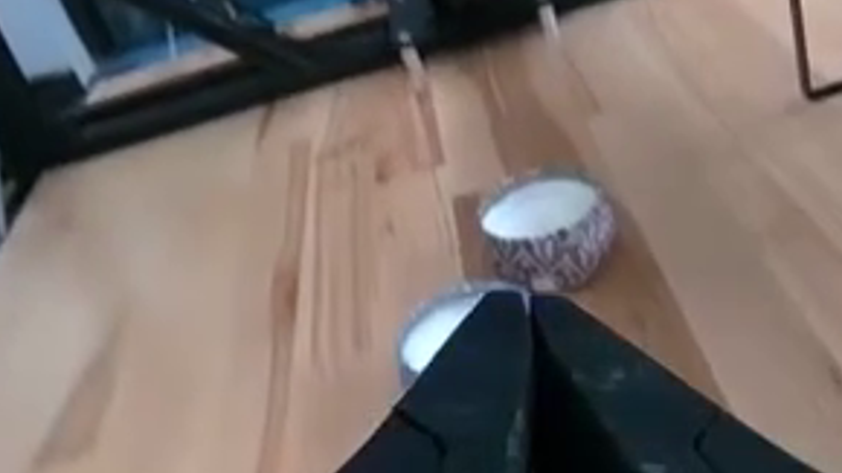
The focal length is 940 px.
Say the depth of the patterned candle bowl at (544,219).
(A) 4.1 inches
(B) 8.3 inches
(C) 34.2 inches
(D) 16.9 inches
D
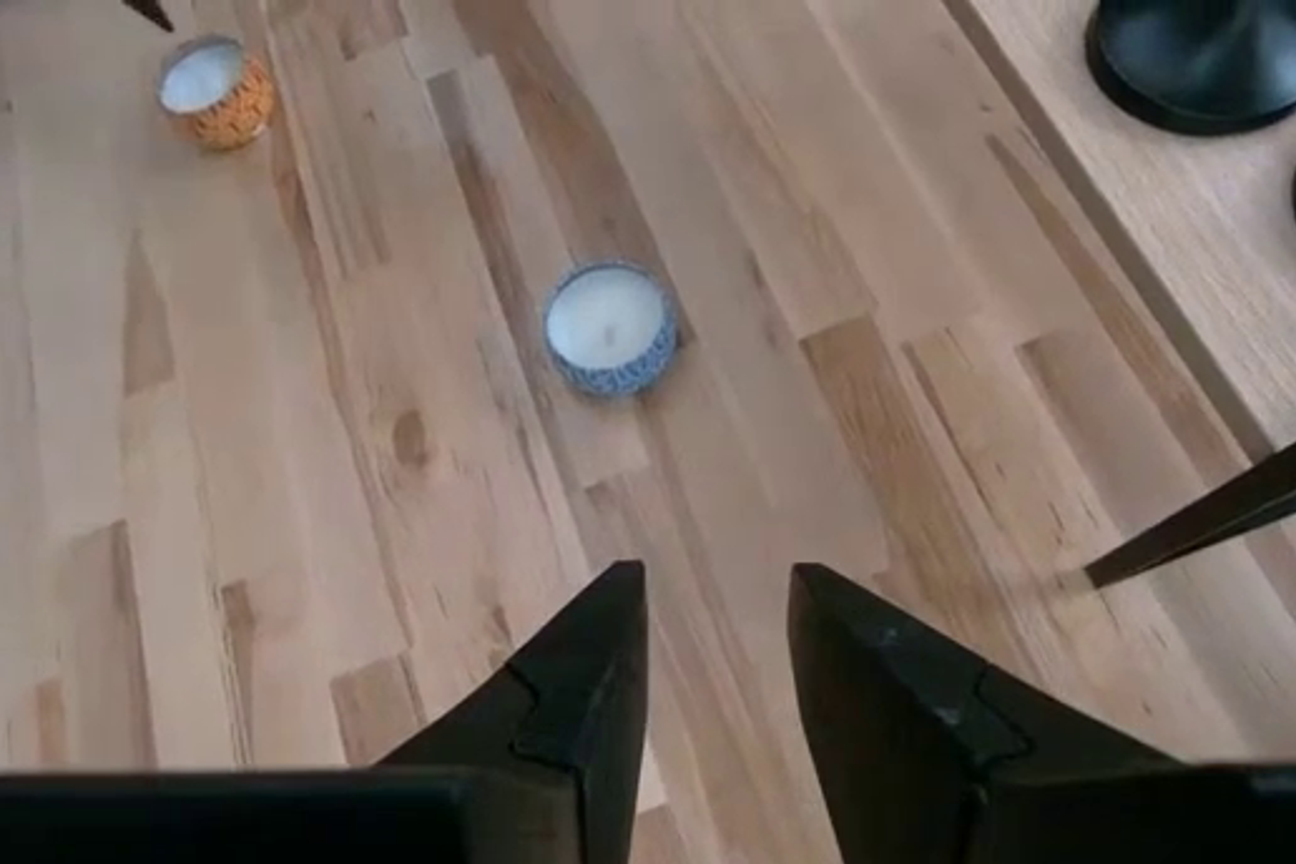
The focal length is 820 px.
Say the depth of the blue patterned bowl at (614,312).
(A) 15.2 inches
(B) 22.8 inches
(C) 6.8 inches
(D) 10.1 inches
A
